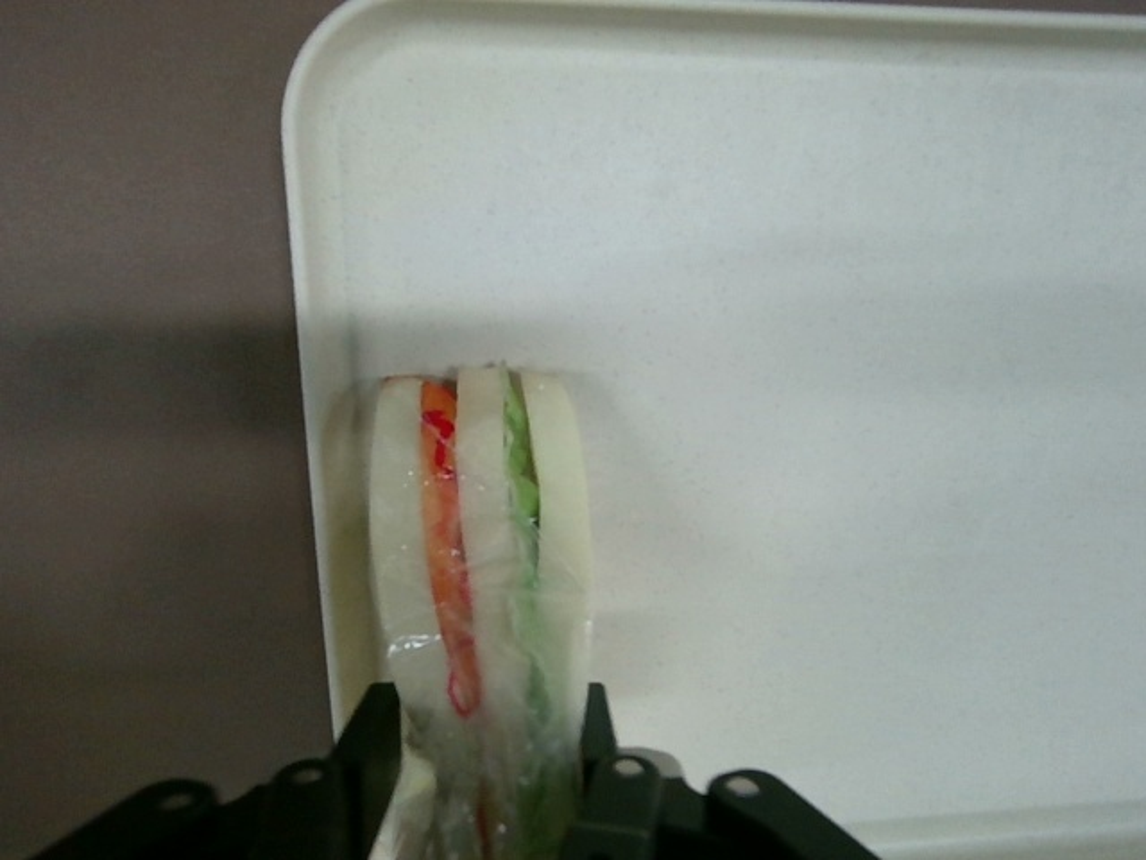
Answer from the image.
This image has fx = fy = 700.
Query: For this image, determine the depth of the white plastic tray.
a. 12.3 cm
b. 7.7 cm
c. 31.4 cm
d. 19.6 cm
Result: d. 19.6 cm
